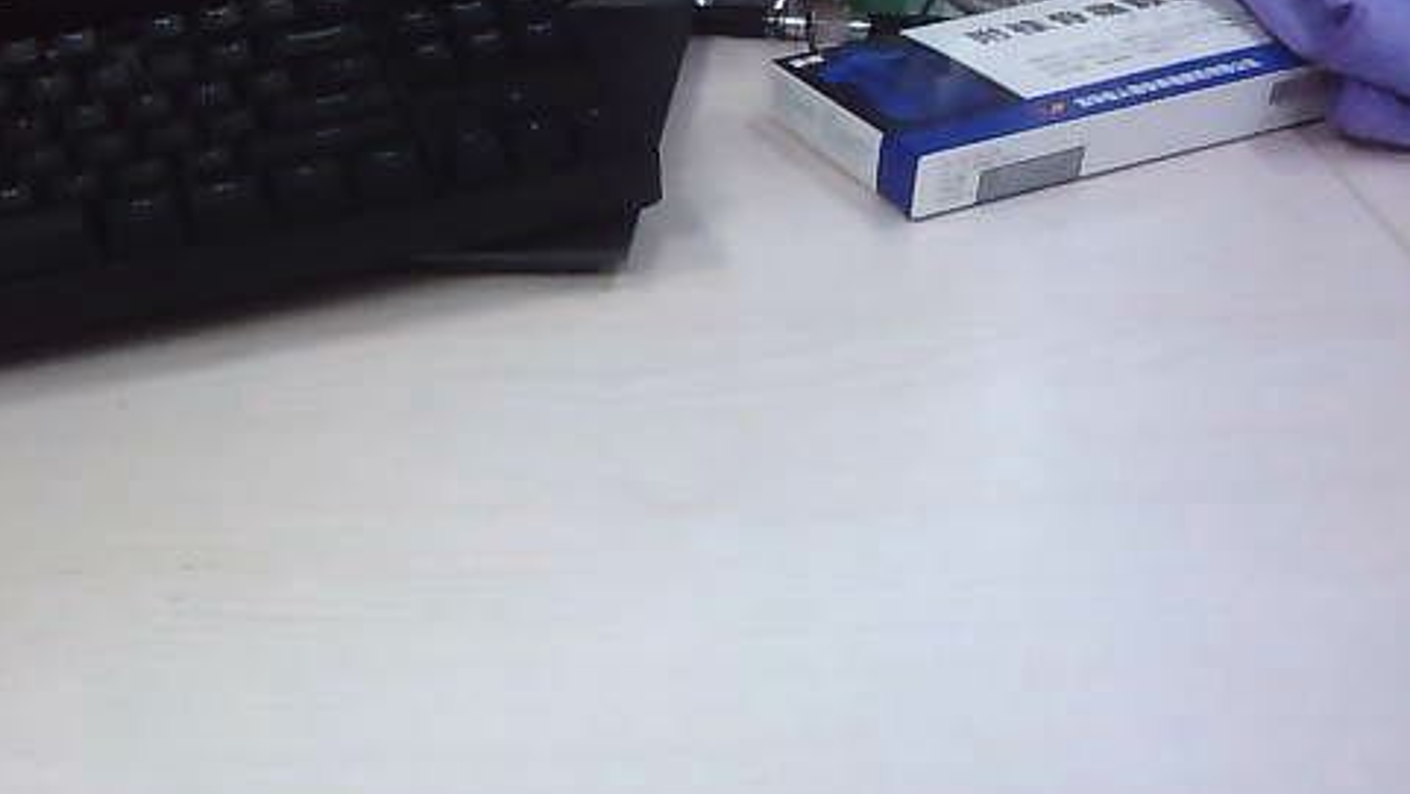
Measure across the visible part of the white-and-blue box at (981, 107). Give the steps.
Actual span: about 16.4 cm
Edge pixels: (815, 147), (1275, 38)
Apparent span = sqrt((1275 - 815)^2 + (147 - 38)^2) = 473 px
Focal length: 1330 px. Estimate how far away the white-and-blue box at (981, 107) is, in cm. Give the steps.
Depth = focal length * actual span / apparent span = 1330 * 16.4 / 473 = 46.1 cm
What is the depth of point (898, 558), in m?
0.30
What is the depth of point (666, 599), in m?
0.29
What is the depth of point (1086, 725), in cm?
25.8
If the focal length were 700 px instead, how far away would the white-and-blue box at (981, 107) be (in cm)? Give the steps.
Depth = focal length * actual span / apparent span = 700 * 16.4 / 473 = 24.3 cm
